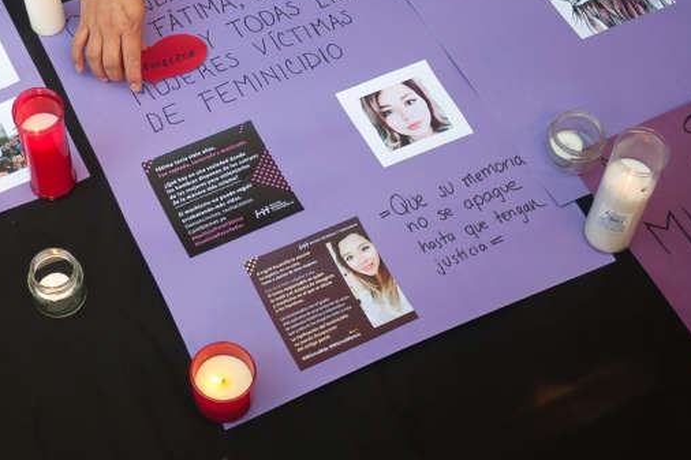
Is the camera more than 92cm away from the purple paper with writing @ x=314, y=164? yes
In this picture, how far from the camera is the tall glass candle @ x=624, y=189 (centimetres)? Looks like 151cm.
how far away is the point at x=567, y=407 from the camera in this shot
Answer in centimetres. Looks like 151cm.
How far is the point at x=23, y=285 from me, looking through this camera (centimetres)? Depth: 161cm.
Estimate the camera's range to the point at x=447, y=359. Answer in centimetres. Close to 154cm.
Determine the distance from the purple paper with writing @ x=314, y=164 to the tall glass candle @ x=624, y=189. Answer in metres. They're about 0.35m apart.
